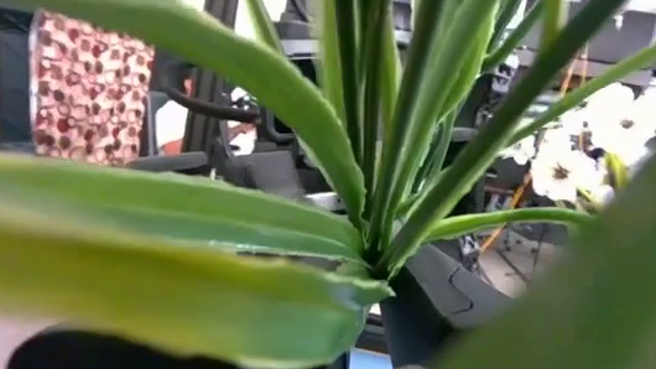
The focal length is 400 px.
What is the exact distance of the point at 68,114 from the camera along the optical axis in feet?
9.664

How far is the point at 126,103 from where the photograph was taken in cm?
316.1

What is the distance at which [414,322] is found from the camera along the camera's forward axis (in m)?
0.070

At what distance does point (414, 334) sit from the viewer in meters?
0.071

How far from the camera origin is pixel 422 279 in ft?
0.228

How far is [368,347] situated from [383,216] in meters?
0.498

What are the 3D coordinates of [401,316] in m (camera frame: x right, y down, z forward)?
(0.014, 0.025, 0.077)

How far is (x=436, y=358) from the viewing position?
61 millimetres

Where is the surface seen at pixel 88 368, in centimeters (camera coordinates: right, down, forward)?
(-2.1, 1.6, 3.6)

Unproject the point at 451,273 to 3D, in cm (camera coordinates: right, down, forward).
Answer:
(2.2, 1.6, 7.3)

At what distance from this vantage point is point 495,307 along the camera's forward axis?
5.9 cm

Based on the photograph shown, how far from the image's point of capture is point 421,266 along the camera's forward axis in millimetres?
75

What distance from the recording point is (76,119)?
9.761ft
